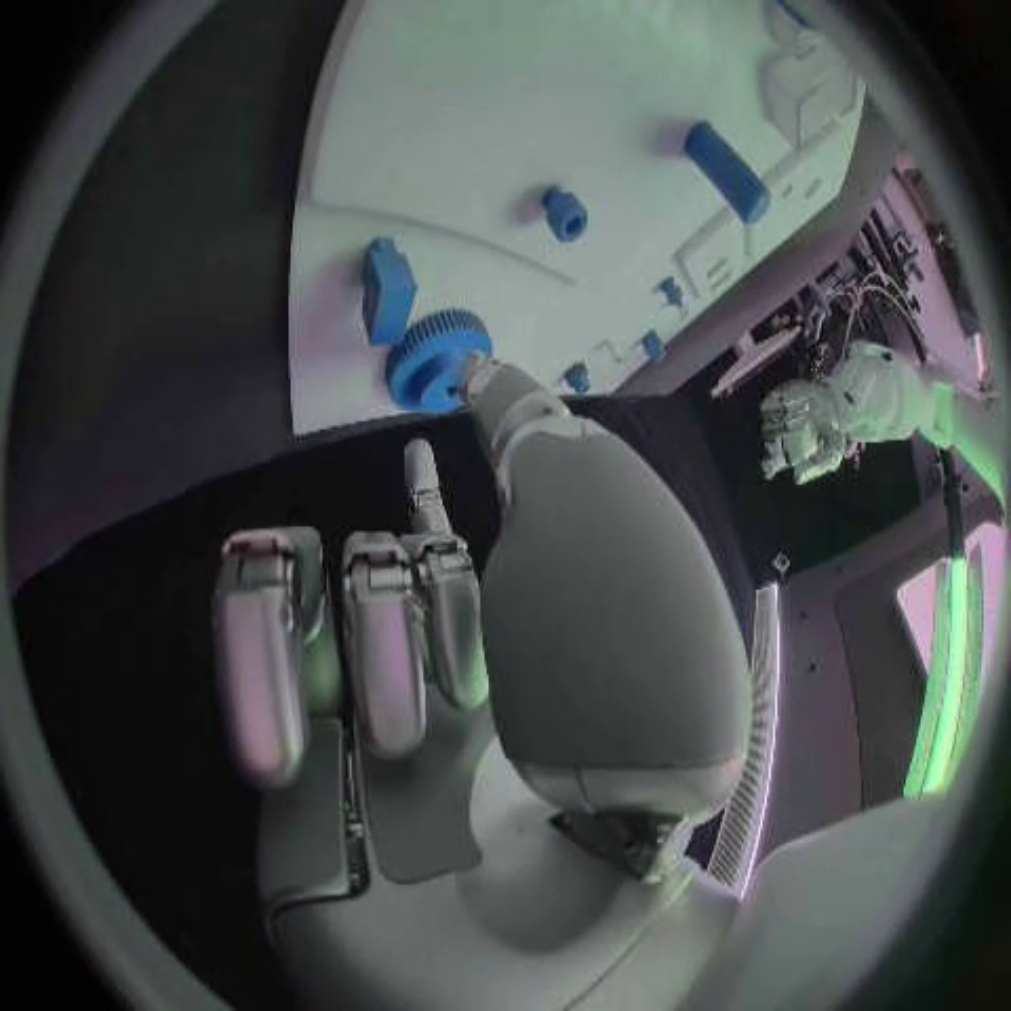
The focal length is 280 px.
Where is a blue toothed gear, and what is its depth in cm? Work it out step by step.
Location: (422, 369)
Opposite edges: (407, 410), (465, 310)
Size in the image = sqrt((465 - 407)^2 + (410 - 310)^2) = 116 px
Actual size: about 5.3 cm
Depth = focal length * actual size / size in the image = 280 * 5.3 / 116 = 12.8 cm
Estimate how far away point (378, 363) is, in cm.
12.9
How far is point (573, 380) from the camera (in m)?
0.249
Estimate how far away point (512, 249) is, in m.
0.094
